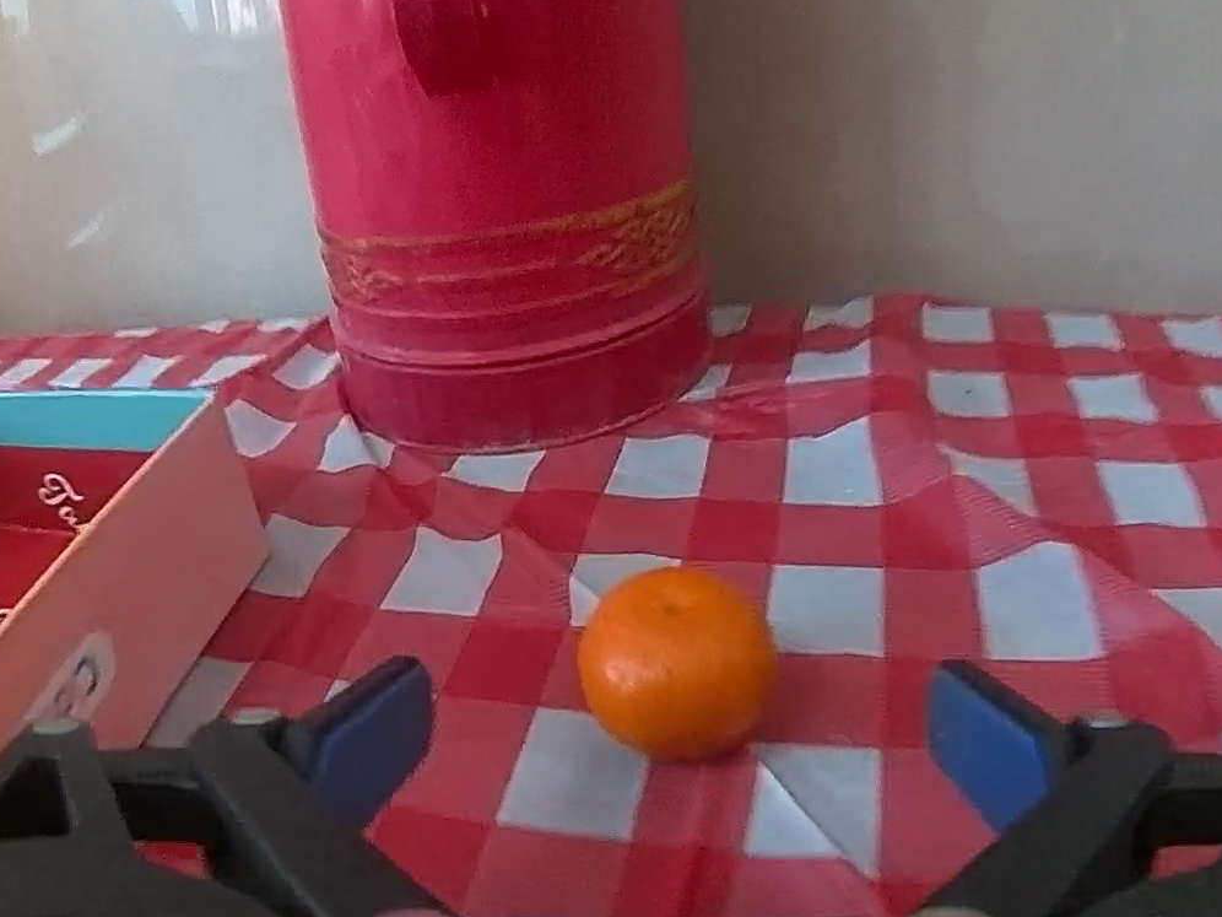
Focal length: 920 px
Question: Passing an item from the spot of the tall red thermos to the spot of the mandarin orange at 677,679, which image direction does it move: right or left?
(A) right (B) left
Answer: A

Question: To drag the open red cardboard box at 95,593 away from the centre of the photo, which way should it be pulled, left or right?
(A) right (B) left
Answer: B

Question: With x set to the tall red thermos's center column, would img[:, x:] contain the mandarin orange at 677,679's center?
(A) yes (B) no
Answer: A

Question: Treating the picture as a map oriented with south at the top, which is further south: the tall red thermos or the mandarin orange at 677,679?
(A) the tall red thermos (B) the mandarin orange
Answer: A

Question: Would rotating the camera to the right push the open red cardboard box at 95,593 further from the centre of view?
(A) no (B) yes
Answer: B

